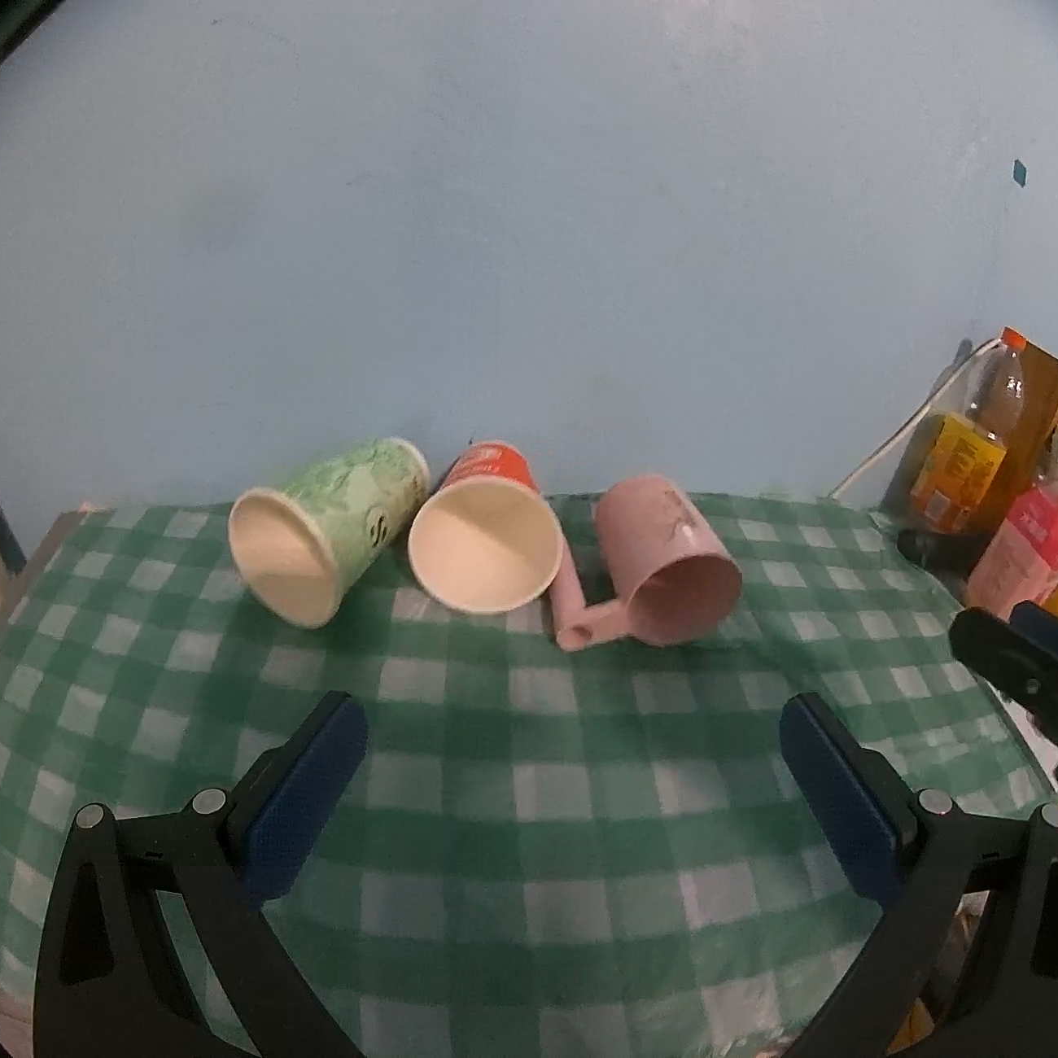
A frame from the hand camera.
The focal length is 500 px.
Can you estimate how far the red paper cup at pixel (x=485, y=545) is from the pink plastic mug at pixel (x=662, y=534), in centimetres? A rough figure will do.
Just about 12 cm.
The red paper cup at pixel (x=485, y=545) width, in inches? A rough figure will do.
roughly 3 in
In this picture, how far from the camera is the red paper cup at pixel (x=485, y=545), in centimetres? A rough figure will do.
Its depth is about 33 cm.
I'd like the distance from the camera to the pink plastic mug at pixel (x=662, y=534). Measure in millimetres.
Roughly 282 mm.
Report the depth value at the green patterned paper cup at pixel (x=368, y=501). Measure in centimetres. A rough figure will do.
27 cm or so.
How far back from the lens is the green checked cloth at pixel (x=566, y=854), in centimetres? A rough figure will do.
It's about 19 cm away.
